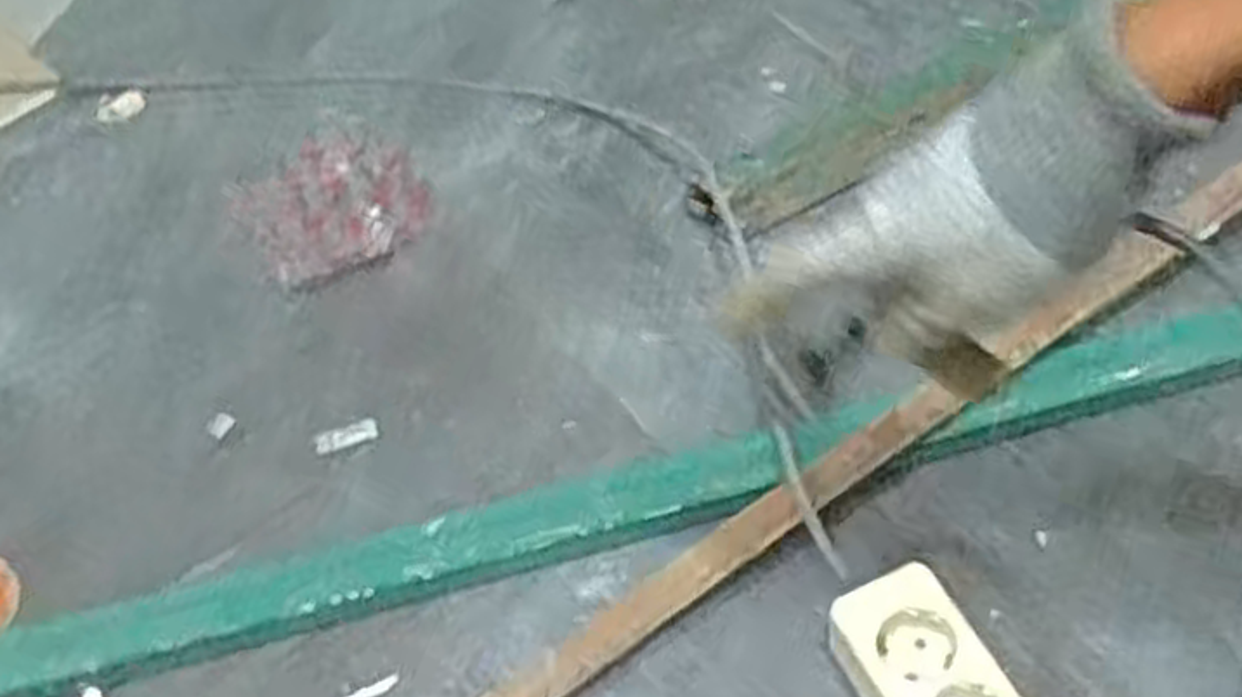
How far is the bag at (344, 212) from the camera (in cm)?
89.4
